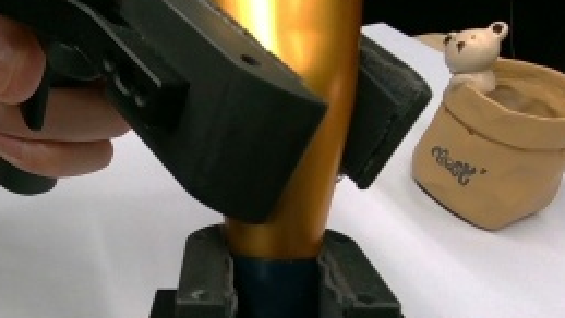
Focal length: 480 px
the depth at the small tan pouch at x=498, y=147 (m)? approx. 0.254 metres
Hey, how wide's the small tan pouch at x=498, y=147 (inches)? approx. 2.9 inches
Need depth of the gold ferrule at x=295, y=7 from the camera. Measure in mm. approx. 71 millimetres
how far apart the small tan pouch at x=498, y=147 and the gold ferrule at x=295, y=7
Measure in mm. approx. 231 millimetres
